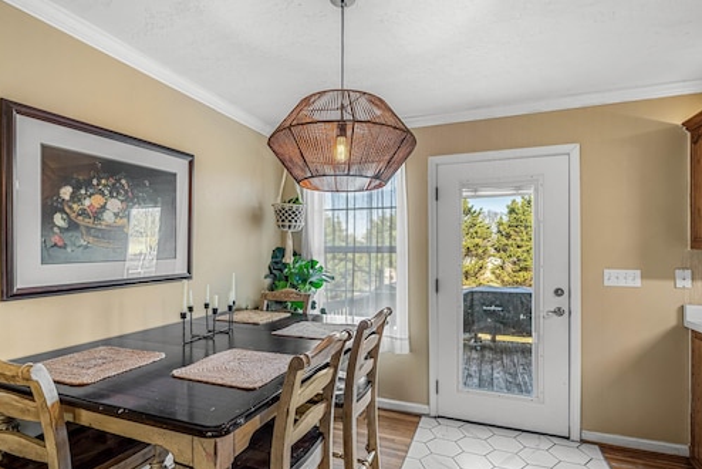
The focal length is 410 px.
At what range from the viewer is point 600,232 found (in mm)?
2965

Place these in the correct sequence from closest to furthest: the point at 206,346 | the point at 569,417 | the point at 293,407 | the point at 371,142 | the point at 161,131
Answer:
the point at 293,407, the point at 371,142, the point at 206,346, the point at 161,131, the point at 569,417

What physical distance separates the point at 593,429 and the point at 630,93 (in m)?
2.38

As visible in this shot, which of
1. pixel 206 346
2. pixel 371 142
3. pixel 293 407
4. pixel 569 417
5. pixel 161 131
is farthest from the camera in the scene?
pixel 569 417

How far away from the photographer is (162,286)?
250cm

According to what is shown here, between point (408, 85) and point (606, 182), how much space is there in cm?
156

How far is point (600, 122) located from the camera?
299cm

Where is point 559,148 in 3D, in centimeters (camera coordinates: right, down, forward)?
(152, -63, 306)

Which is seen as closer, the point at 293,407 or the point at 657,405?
the point at 293,407

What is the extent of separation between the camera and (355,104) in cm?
173

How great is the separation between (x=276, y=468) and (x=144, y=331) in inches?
52.7

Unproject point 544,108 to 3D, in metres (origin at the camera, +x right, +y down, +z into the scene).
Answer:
(1.43, -0.93, 3.11)

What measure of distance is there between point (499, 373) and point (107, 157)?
3.04 m

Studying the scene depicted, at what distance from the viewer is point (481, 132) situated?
3.29m

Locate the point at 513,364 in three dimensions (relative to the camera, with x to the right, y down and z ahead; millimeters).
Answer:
(1243, 1000, 3139)

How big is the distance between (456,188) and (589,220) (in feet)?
3.15

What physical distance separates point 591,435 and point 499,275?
1.29 metres

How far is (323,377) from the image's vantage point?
1.55 meters

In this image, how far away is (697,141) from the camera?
2686 millimetres

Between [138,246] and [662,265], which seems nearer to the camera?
[138,246]

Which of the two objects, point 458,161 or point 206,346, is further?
point 458,161

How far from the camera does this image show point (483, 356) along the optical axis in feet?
10.6

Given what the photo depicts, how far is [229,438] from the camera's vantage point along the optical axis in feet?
3.87
